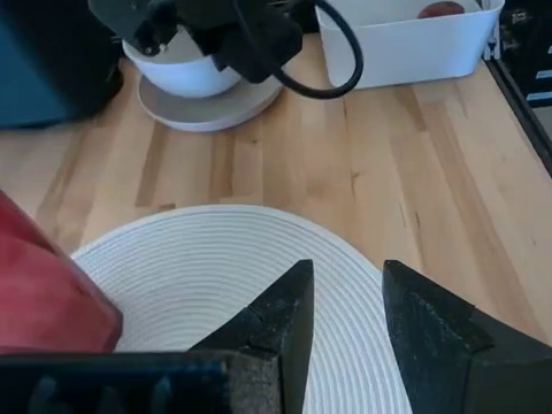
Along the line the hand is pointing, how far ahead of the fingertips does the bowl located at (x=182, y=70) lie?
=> approximately 307 millimeters
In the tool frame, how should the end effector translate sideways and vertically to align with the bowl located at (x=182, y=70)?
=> left: 147 millimeters / up: 61 millimeters
